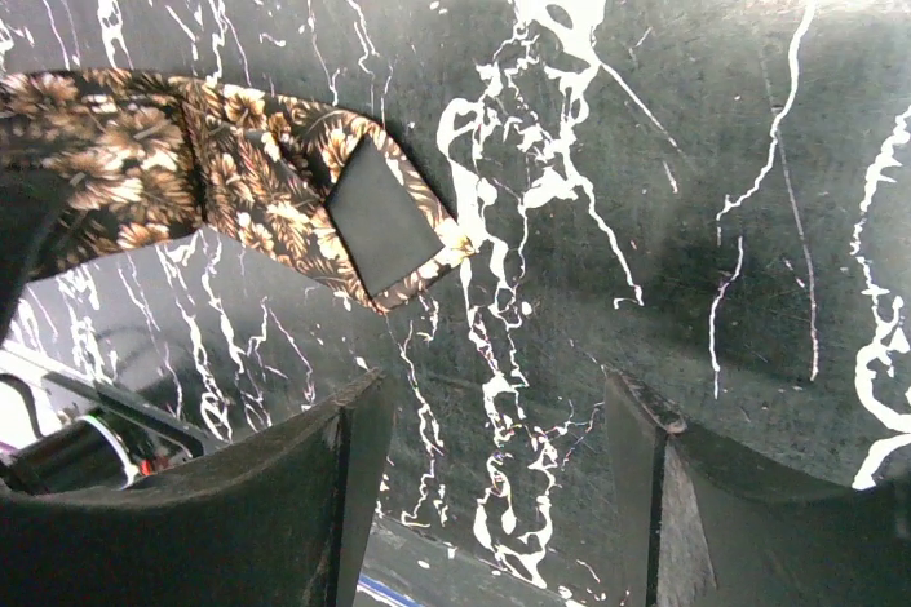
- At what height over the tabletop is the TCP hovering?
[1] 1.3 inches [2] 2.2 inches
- 2
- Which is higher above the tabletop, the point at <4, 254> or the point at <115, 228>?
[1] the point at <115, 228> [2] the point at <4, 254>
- 2
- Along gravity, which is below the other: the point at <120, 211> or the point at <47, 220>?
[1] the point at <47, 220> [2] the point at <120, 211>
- 2
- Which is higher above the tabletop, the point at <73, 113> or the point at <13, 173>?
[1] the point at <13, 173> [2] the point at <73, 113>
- 1
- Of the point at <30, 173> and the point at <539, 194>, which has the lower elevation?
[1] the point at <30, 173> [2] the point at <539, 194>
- 2
